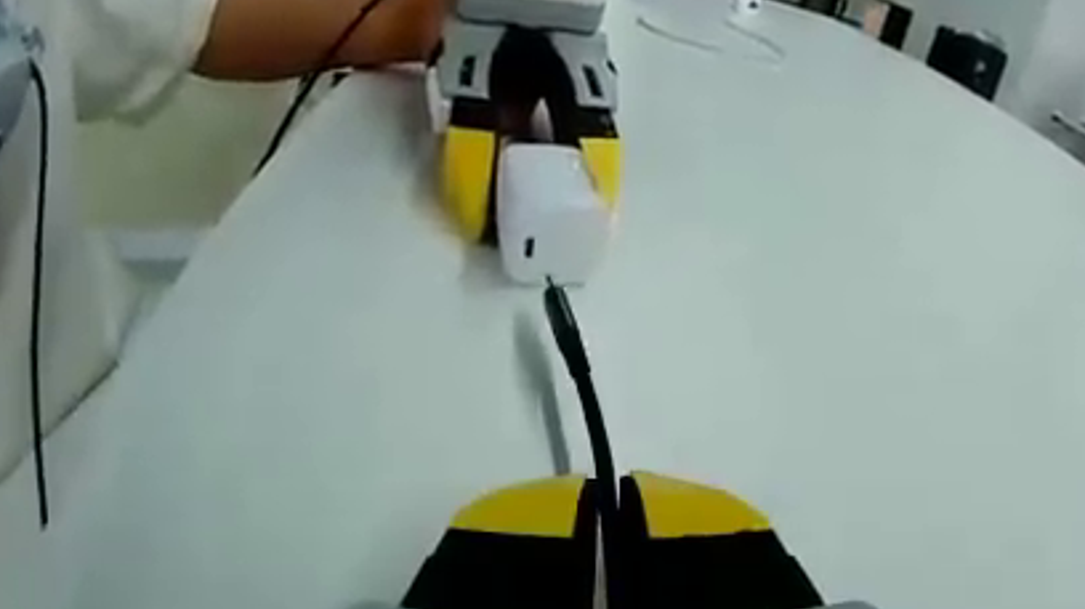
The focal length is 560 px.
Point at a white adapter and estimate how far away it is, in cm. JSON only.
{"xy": [551, 211], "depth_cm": 19.0}
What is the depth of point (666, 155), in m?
0.33
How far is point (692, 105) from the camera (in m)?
0.44
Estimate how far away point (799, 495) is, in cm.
14.2
